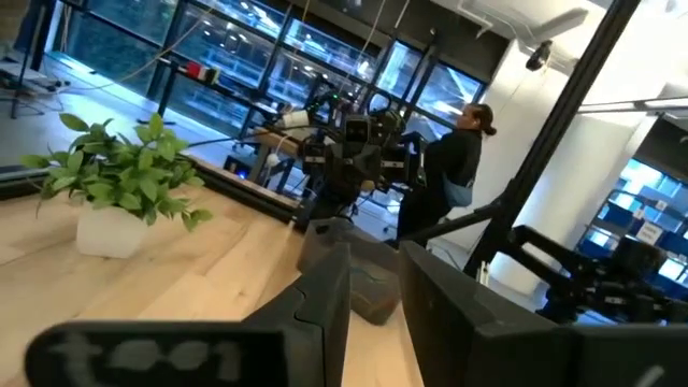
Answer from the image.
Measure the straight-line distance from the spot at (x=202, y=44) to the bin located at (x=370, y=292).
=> 4.06 m.
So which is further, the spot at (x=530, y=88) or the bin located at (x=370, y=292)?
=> The spot at (x=530, y=88).
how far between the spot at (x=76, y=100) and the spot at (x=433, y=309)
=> 4.41 m.
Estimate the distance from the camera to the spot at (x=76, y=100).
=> 3.43 m.
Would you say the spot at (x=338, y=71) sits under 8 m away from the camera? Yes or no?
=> Yes.
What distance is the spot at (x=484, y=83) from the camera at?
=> 3.84 m.
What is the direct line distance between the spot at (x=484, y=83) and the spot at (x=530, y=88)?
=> 0.51 m.
